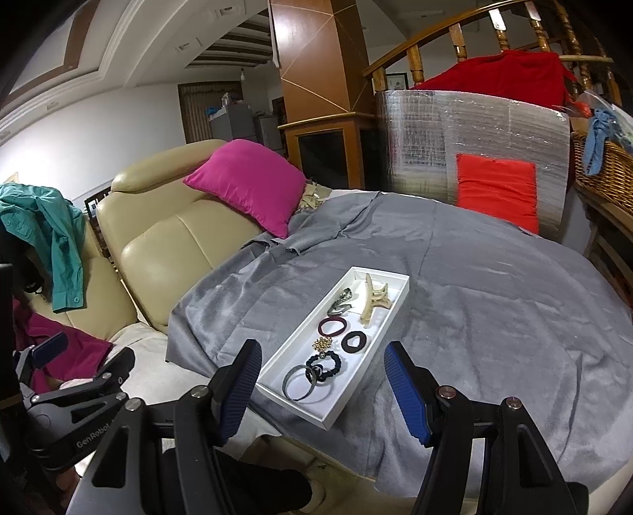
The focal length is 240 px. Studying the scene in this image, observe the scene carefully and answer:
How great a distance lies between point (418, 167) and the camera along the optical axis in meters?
1.10

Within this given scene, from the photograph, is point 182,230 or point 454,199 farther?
point 454,199

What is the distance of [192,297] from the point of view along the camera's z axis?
610mm

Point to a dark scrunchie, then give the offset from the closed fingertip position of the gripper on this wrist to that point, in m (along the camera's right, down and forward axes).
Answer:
[353, 340], offset (0.056, 0.073, 0.292)

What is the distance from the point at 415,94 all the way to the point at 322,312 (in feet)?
3.66

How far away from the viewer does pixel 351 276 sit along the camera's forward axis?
0.55 m

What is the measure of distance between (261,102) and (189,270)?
5512 mm

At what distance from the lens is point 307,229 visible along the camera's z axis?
813 mm

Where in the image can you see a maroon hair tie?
[331,327]

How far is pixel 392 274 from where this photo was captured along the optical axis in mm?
507

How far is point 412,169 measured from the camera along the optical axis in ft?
3.68

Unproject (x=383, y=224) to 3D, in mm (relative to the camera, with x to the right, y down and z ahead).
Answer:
(219, -189, 816)

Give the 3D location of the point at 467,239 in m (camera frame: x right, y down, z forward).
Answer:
(0.484, -0.130, 0.693)

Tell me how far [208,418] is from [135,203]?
87.0cm

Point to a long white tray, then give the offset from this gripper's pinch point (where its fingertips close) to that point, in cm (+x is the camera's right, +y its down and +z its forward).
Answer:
[389, 317], offset (11.8, 3.1, 28.0)

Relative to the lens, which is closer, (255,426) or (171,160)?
(255,426)

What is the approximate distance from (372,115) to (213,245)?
3.240 ft

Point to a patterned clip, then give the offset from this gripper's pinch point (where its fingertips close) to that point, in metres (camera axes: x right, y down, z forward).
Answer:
(341,300), offset (0.043, 0.009, 0.381)

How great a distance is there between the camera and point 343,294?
512 mm

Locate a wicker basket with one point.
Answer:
(605,171)

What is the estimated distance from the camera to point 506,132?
0.71 meters

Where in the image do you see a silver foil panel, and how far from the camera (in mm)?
(474, 138), 832 mm

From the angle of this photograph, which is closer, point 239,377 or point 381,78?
point 239,377
